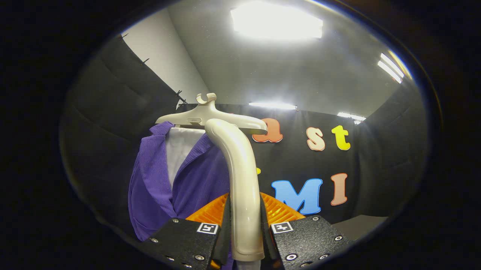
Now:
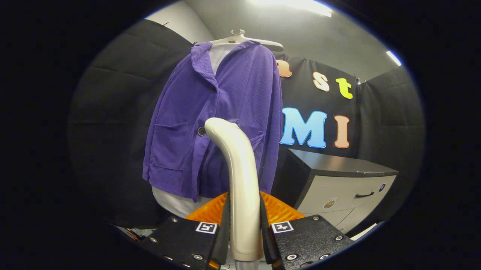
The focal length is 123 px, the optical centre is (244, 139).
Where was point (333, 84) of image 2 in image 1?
[329, 138]
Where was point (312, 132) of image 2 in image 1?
[305, 202]
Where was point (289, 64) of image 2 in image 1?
[279, 122]
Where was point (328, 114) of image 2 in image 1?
[323, 178]
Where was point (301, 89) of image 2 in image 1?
[294, 155]
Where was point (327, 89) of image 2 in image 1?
[322, 147]
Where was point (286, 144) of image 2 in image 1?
hidden
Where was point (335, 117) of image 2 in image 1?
[331, 177]
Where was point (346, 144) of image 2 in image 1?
[344, 200]
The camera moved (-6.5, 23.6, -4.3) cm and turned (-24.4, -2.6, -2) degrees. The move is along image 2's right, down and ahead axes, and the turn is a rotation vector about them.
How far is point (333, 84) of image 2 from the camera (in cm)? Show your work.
In image 1: (329, 138)
Lens distortion: too large to triangulate
Depth ≈ 77.1 cm
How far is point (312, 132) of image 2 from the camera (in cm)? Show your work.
In image 1: (305, 202)
Lens distortion: too large to triangulate
Depth ≈ 75.3 cm
